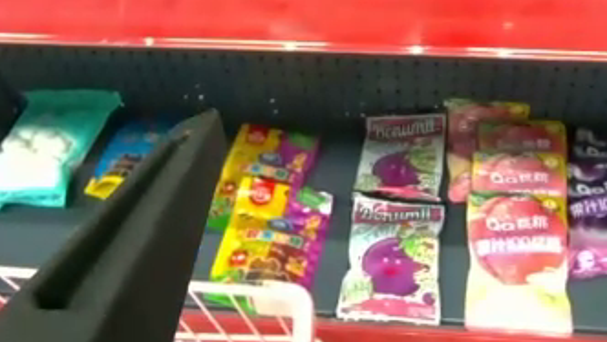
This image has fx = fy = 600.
Q1. How much more distant than the spot at pixel <298, 280> is the spot at pixel <74, 185>? Answer in meters. Roughly is fine.
A1. How much farther the spot at pixel <74, 185> is than the spot at pixel <298, 280> from the camera: 0.18 m.

Q2. Of the spot at pixel <66, 289> and the spot at pixel <249, 81>, which one is farther from the camera?
A2. Of the spot at pixel <249, 81> and the spot at pixel <66, 289>, the one farther from the camera is the spot at pixel <249, 81>.

Q3. which is nearer, the spot at pixel <320, 39> or the spot at pixel <448, 330>
A3. Measured from the camera, the closer of the spot at pixel <320, 39> and the spot at pixel <448, 330> is the spot at pixel <320, 39>.

